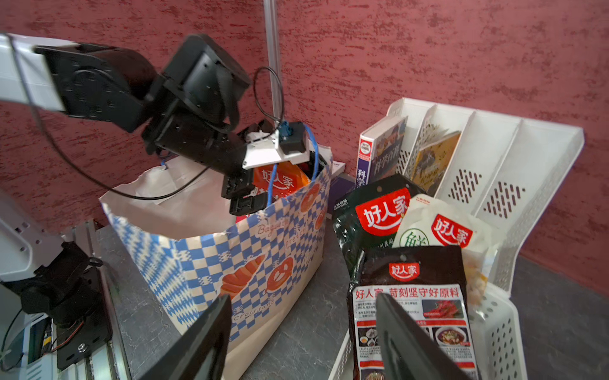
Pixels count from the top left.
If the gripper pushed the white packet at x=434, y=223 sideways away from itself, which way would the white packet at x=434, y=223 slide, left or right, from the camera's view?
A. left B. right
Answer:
B
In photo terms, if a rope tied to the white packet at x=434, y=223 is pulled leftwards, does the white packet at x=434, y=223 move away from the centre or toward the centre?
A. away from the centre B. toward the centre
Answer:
B
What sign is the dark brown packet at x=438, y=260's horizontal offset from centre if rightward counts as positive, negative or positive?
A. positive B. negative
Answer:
A
